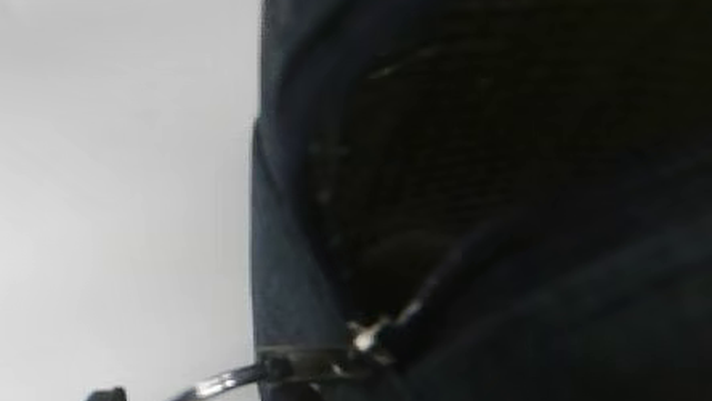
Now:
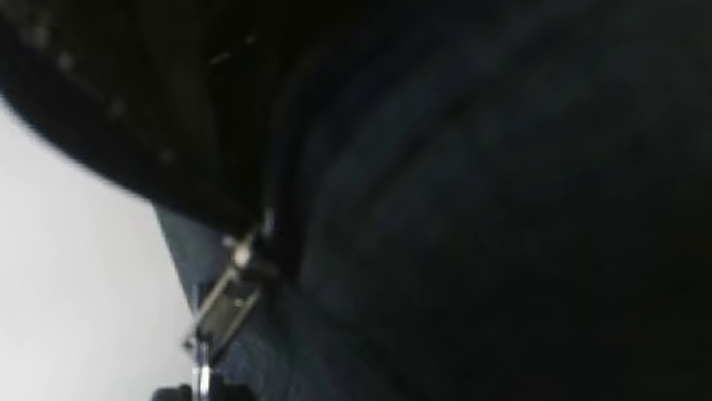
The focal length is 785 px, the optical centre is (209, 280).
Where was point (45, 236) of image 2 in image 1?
[111, 271]
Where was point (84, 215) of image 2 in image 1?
[149, 256]
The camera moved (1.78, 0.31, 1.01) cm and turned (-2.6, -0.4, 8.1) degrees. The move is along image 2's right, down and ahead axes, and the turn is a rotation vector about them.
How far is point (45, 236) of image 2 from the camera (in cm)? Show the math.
Match in image 1: (111, 271)
Lens distortion: small
With the camera's turn undone = (111, 271) rotated by (2.6, 0.4, -8.1) degrees = (114, 249)
Shift in x = 114 − 45 = 69 px
Pixels from centre = 114 − 209 = -95 px
Depth = (focal length × move right − pixels from centre × move ahead) ÷ shift = (785 × 1.78 − (-95) × 1.01) ÷ 69 = (1397.3 − (-95.95)) ÷ 69 = 1493.25 ÷ 69 = 21.6 cm
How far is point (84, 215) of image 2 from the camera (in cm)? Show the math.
Match in image 1: (149, 256)
Lens distortion: small
With the camera's turn undone = (149, 256) rotated by (2.6, 0.4, -8.1) degrees = (149, 229)
Shift in x = 149 − 84 = 65 px
Pixels from centre = 149 − 209 = -60 px
Depth = (focal length × move right − pixels from centre × move ahead) ÷ shift = (785 × 1.78 − (-60) × 1.01) ÷ 65 = (1397.3 − (-60.6)) ÷ 65 = 1457.9 ÷ 65 = 22.4 cm
